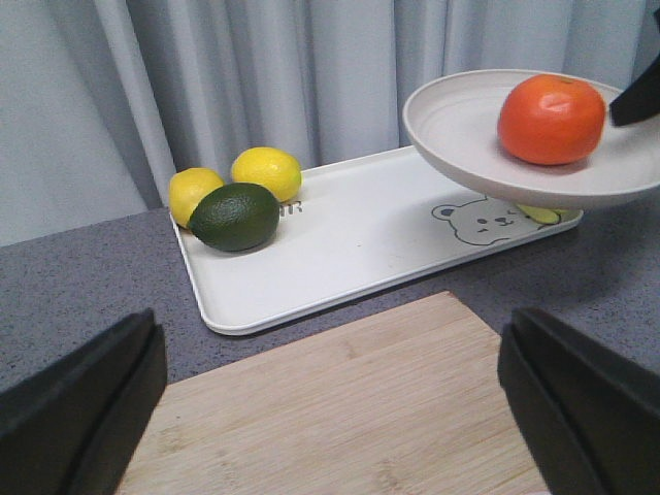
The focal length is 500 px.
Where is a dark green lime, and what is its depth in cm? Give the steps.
Pixel: (234, 219)
Edges: (191, 217), (278, 217)
Apparent size = 278 - 191 = 87 px
Actual size: about 8.1 cm
Depth = focal length * actual size / apparent size = 500 * 8.1 / 87 = 46.6 cm
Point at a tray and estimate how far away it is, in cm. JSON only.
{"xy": [374, 222], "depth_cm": 52.6}
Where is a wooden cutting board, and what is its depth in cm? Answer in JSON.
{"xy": [386, 402], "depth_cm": 30.4}
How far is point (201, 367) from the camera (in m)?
0.36
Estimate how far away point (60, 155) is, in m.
0.54
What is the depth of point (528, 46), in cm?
75.3
